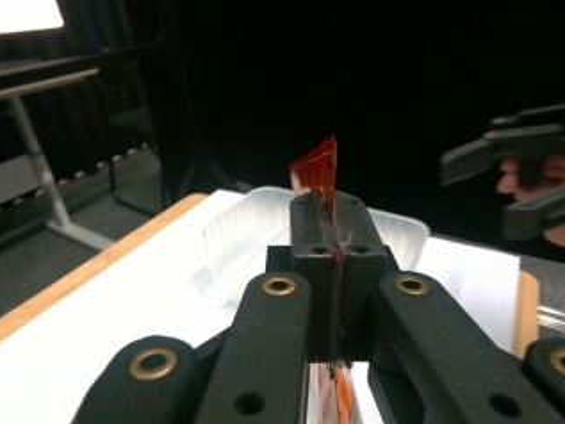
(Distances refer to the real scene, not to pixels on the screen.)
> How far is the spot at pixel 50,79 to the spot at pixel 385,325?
~1296 mm.
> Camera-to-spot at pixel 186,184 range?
~1650 mm.
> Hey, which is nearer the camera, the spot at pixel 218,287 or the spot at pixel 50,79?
The spot at pixel 218,287.
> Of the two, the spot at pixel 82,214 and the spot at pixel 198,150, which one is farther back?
The spot at pixel 82,214.
